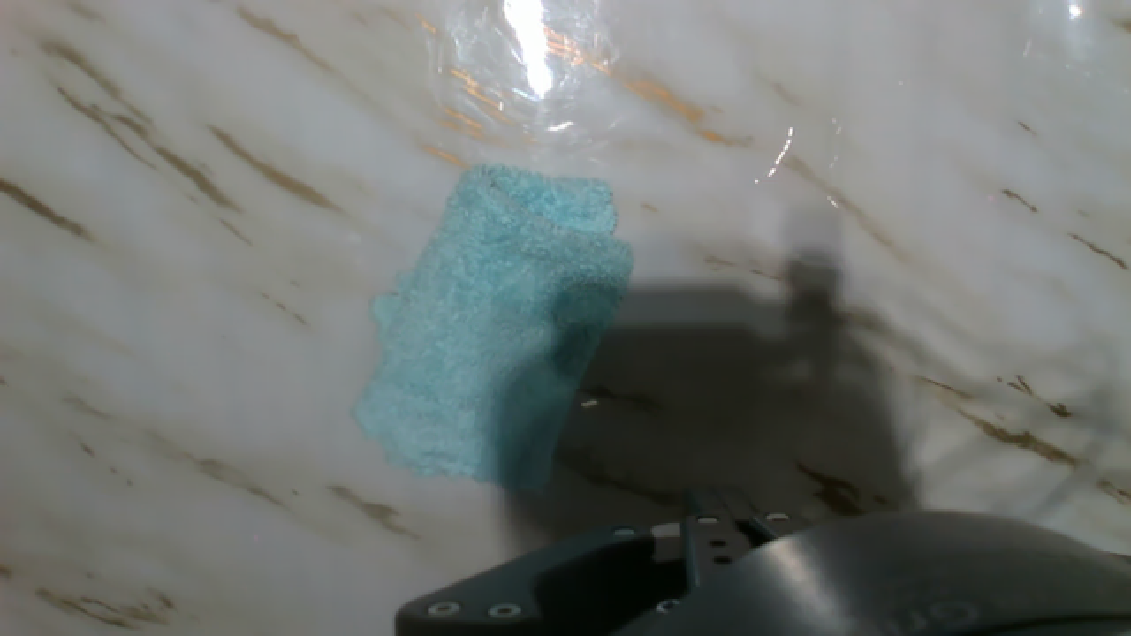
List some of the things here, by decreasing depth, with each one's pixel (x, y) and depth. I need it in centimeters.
1. clear plastic wrap: [531, 82]; 39.7 cm
2. light blue towel: [486, 345]; 38.3 cm

